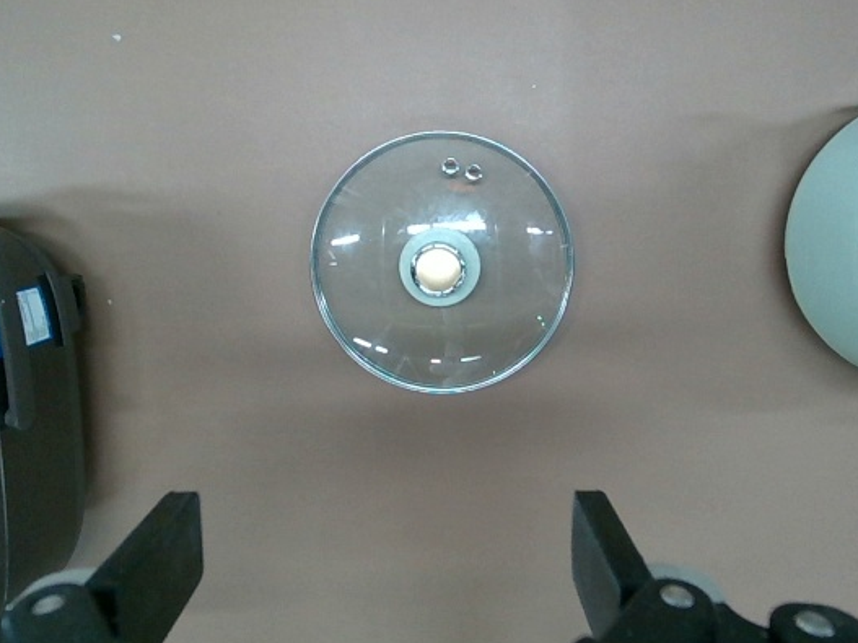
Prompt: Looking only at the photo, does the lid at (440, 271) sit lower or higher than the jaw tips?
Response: Higher

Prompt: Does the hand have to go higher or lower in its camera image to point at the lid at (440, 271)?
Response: up

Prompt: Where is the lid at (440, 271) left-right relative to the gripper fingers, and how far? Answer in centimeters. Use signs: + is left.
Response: -1.9

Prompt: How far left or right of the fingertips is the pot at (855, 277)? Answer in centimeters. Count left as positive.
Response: -31.9

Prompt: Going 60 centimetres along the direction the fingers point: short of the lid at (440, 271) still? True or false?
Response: False

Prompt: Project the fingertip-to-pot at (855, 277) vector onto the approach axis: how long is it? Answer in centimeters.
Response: 29.4

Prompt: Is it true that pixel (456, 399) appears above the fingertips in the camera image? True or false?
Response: True

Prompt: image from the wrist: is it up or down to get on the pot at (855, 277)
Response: up

